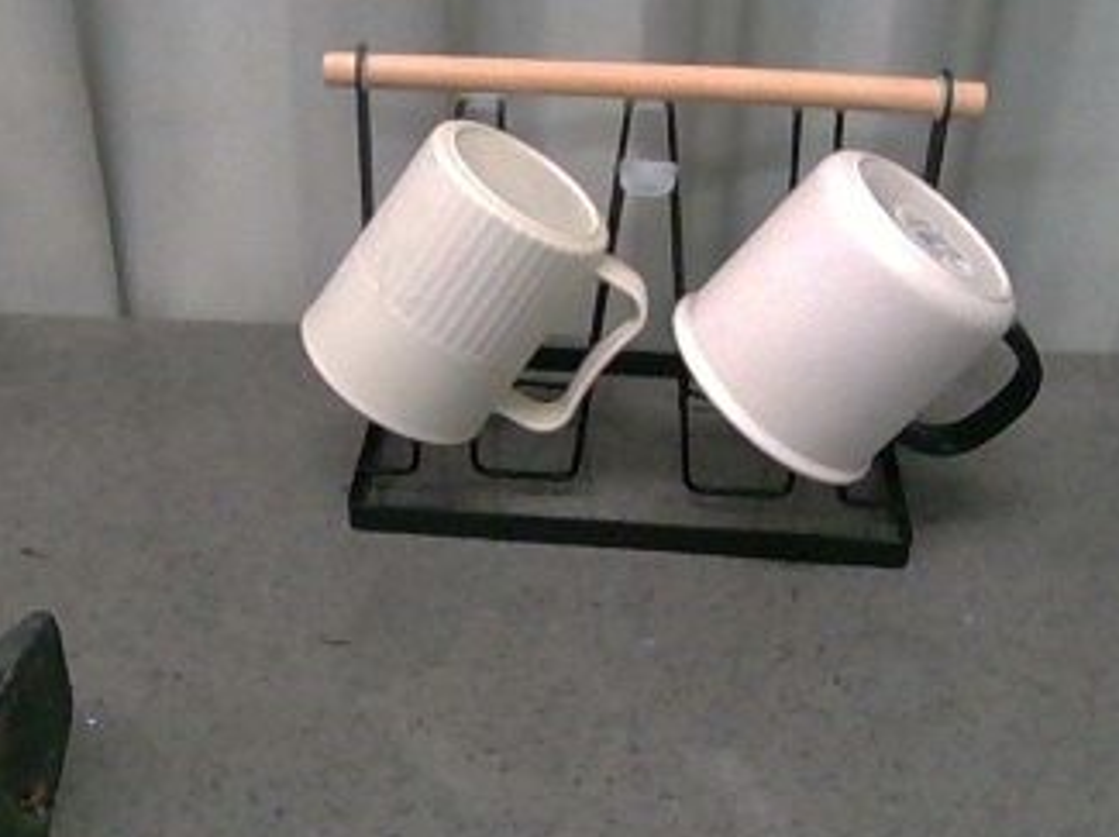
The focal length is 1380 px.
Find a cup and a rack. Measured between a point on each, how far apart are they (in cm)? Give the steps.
Cup: pixel (476, 256), depth ≈ 47.1 cm
Rack: pixel (593, 483), depth ≈ 57.9 cm
Offset across the image ≈ 10.1 cm
Depth offset = 57.9 − 47.1 = 10.8 cm
Straight-line distance = √(offset across the image² + depth offset²) = √(10.1² + 10.8²) = 14.8 cm
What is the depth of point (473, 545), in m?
0.55
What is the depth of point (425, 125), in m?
0.55
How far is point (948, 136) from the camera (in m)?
0.53
